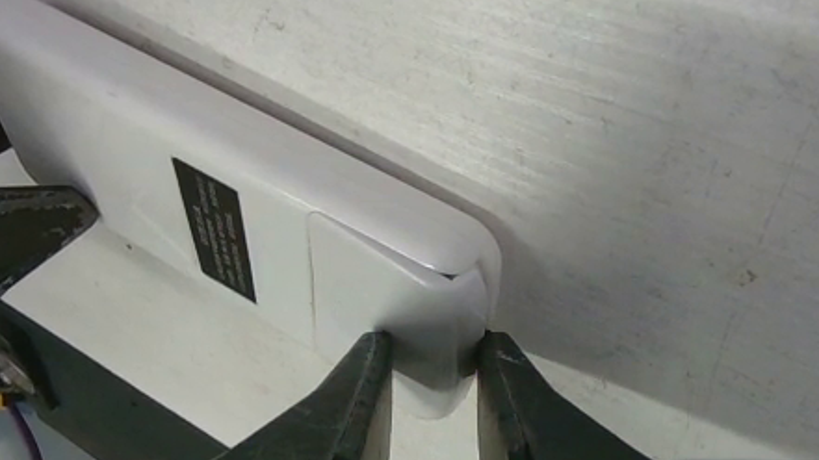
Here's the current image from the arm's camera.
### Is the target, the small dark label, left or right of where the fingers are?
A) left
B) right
A

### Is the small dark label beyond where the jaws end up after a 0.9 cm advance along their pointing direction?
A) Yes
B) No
A

